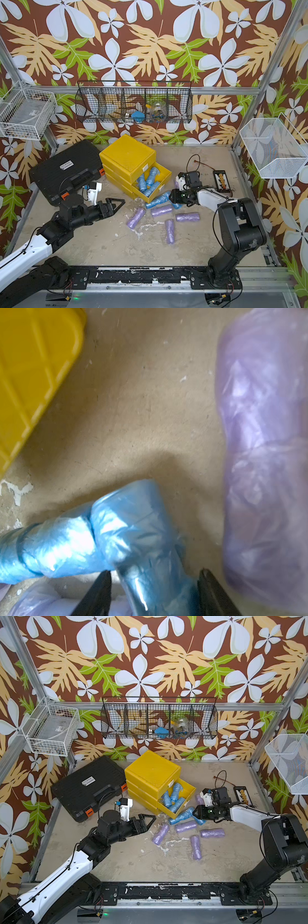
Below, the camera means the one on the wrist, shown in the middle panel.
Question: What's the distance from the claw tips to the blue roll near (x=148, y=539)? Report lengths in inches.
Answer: 0.9

